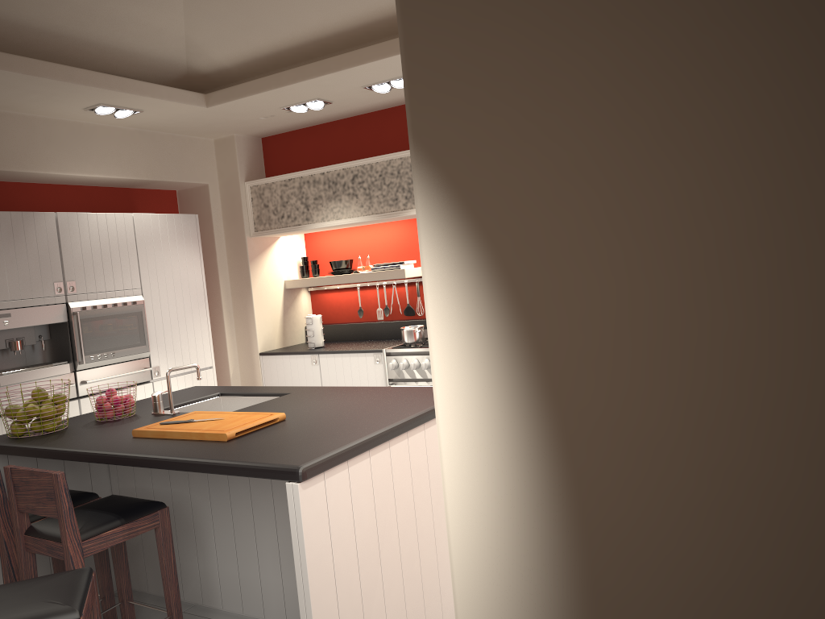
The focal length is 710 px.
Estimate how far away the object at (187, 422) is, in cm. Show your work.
Endpoints: (160, 423), (221, 418)
Real span ≈ 27.7 cm
Span in pixels = √((221 - 160)² + (423 - 418)²) = 61 px
Distance from the camera = focal length × real span / span in pixels = 710 × 27.7 / 61 = 322.4 cm
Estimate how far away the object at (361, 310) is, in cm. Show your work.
Endpoints: (377, 283), (377, 320)
Real span ≈ 35.3 cm
Span in pixels = 320 - 283 = 37 px
Distance from the camera = focal length × real span / span in pixels = 710 × 35.3 / 37 = 677.4 cm
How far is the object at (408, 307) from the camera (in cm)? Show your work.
Endpoints: (407, 281), (407, 316)
Real span ≈ 32.5 cm
Span in pixels = 316 - 281 = 35 px
Distance from the camera = focal length × real span / span in pixels = 710 × 32.5 / 35 = 659.3 cm
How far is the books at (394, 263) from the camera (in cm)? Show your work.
Endpoints: (371, 267), (416, 262)
Real span ≈ 40.8 cm
Span in pixels = √((416 - 371)² + (267 - 262)²) = 45 px
Distance from the camera = focal length × real span / span in pixels = 710 × 40.8 / 45 = 643.7 cm
